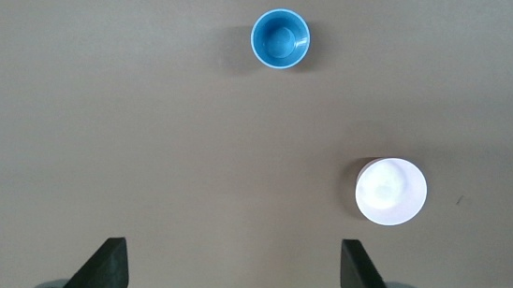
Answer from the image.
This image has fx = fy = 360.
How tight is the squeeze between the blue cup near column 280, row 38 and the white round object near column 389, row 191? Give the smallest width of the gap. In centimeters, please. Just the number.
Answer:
21.6
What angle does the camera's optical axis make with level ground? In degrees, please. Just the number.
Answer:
77
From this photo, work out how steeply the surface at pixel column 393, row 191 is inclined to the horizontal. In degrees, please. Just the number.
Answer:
5
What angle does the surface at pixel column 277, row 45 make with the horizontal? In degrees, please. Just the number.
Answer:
4
